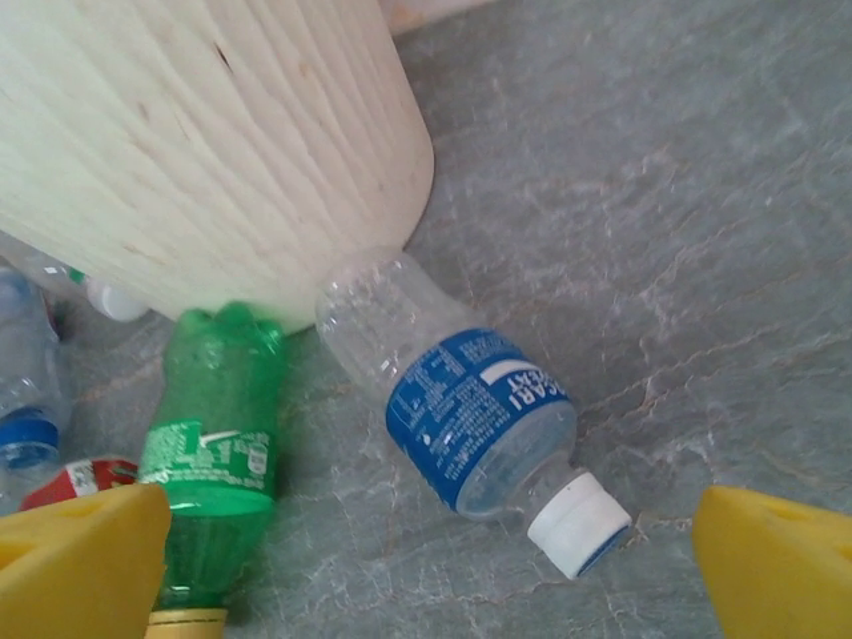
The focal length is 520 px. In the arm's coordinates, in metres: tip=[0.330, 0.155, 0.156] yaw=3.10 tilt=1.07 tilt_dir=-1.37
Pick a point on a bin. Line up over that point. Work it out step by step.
Bin: at (200, 147)
Where the gripper would land: (571, 582)
Gap right in the image ≈ -0.098 m
Gap up in the image ≈ 0.143 m
Image right, in the arm's axes = (cos(yaw), sin(yaw)) = (cos(3.10), sin(3.10)) = (-0.999, 0.042)
Image up, in the arm's axes = (-sin(yaw), cos(yaw)) = (-0.042, -0.999)
Move = gap right × image right + gap up × image up = -0.098 × (-0.999, 0.042) + 0.143 × (-0.042, -0.999) = (0.092, -0.147) m
Target = tip + move = (0.330, 0.155) + (0.092, -0.147) = (0.422, 0.008) m
Distance to move = √(0.092² + (-0.147)²) = 0.173 m
Lined up before moving (within 0.02 m)? 0.173 ≥ 0.02, so no
